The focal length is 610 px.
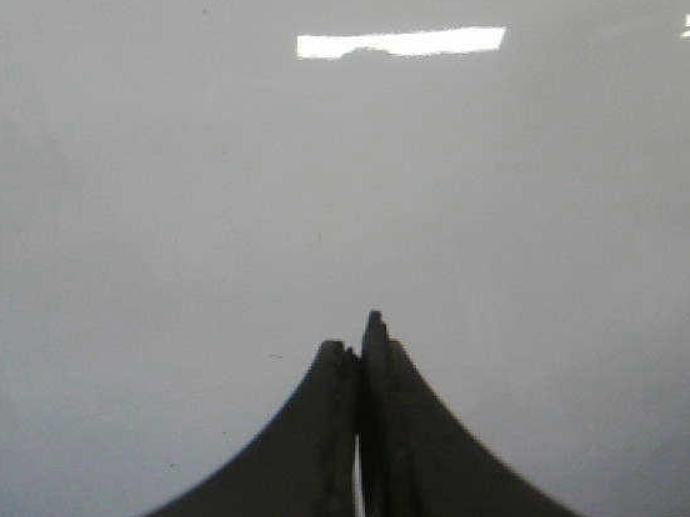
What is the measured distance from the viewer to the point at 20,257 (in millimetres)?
314

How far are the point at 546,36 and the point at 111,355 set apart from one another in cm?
28.3

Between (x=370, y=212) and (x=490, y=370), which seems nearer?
(x=370, y=212)

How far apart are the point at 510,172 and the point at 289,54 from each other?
0.133 meters

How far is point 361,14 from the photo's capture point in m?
0.303

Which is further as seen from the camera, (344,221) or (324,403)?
(344,221)

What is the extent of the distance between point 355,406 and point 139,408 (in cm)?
26.3

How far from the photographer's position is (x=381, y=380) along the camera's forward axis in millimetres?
105

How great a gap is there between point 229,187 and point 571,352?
221 mm

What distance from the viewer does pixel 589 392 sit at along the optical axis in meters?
0.374

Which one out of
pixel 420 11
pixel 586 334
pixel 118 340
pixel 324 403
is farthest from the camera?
pixel 586 334

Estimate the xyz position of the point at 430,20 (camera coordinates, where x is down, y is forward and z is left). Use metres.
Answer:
(-0.120, 0.307, -0.043)

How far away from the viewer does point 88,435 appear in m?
0.343

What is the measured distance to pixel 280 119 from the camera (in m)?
0.312

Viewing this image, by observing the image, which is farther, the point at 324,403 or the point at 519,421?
the point at 519,421

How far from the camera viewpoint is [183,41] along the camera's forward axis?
0.297 metres

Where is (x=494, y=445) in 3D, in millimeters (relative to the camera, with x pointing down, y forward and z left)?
(115, 378, -92)

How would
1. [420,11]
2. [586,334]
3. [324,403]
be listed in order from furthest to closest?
1. [586,334]
2. [420,11]
3. [324,403]

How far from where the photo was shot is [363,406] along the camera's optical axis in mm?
116

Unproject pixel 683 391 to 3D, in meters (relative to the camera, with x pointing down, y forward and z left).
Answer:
(0.083, 0.381, -0.211)

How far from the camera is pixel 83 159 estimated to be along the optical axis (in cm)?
30.5

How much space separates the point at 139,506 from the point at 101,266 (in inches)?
5.64

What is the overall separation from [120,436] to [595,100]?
31.6cm
